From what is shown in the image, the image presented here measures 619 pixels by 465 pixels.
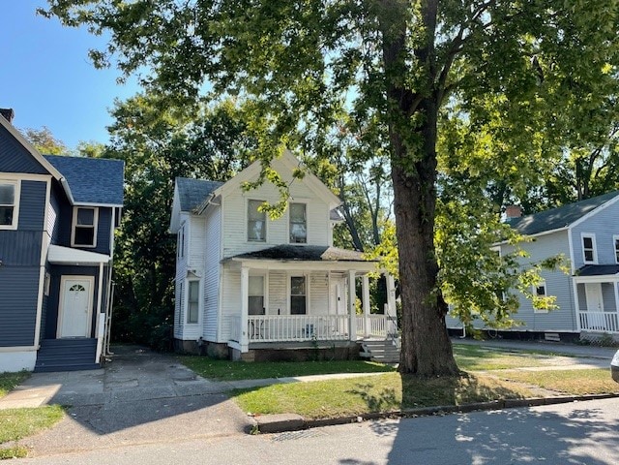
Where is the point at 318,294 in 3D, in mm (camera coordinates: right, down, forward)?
(356, 2419, 18516)

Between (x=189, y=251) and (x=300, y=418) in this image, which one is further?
(x=189, y=251)

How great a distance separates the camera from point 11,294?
14.3m

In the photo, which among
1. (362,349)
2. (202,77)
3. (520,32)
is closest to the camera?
(520,32)

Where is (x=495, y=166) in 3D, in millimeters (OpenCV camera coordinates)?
(4707, -1675, 12070)

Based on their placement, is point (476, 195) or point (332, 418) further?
point (476, 195)

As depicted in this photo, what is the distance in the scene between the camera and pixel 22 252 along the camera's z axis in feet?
47.7

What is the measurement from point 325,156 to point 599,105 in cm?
648

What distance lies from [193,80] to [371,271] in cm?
856

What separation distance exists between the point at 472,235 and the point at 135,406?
308 inches

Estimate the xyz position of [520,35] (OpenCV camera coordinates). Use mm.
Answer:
(4482, -4174, 10125)

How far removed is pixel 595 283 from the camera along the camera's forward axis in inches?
987

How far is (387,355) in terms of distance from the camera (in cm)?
1628

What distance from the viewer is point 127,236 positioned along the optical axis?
1067 inches

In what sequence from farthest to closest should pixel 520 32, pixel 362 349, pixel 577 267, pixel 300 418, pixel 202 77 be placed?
pixel 577 267 → pixel 362 349 → pixel 202 77 → pixel 520 32 → pixel 300 418

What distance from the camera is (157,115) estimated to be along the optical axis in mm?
12656

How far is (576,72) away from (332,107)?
5583 mm

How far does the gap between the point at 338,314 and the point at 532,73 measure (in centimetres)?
1021

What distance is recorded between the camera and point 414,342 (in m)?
10.7

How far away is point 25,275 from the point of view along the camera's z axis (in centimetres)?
1448

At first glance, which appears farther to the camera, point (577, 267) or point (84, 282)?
point (577, 267)

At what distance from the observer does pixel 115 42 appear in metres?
11.4

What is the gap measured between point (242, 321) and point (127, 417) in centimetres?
758
